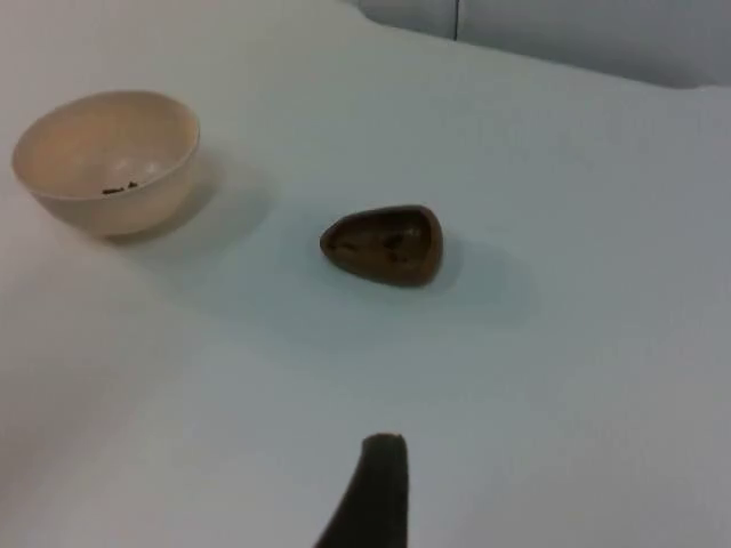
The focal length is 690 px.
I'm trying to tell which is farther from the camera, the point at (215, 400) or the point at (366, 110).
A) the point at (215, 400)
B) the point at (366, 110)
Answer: B
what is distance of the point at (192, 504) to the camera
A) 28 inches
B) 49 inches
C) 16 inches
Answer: C
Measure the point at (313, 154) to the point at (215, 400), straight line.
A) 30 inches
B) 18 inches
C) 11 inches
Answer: C
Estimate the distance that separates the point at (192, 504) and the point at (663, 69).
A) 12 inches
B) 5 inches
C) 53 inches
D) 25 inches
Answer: D
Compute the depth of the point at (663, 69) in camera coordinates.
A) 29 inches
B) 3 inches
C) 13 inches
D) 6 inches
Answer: A
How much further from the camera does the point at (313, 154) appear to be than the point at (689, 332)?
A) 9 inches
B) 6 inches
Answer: B
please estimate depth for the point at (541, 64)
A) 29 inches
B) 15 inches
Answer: A
